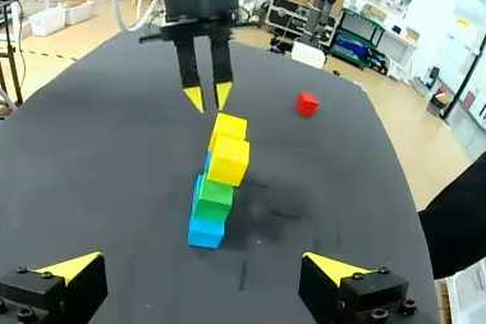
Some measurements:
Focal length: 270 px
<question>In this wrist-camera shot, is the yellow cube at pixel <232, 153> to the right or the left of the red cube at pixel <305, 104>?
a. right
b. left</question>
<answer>b.</answer>
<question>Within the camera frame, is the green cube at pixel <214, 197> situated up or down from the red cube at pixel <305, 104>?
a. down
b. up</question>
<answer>a.</answer>
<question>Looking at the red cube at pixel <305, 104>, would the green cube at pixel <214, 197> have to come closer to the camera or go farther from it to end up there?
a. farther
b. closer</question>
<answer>a.</answer>
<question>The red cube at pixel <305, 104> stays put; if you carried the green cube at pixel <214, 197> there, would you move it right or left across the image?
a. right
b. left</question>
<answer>a.</answer>
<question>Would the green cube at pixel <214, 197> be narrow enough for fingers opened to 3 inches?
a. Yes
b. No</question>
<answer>a.</answer>
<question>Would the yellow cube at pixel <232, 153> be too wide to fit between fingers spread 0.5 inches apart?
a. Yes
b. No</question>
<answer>a.</answer>
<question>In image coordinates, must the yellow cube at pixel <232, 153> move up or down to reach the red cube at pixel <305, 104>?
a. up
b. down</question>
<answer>a.</answer>
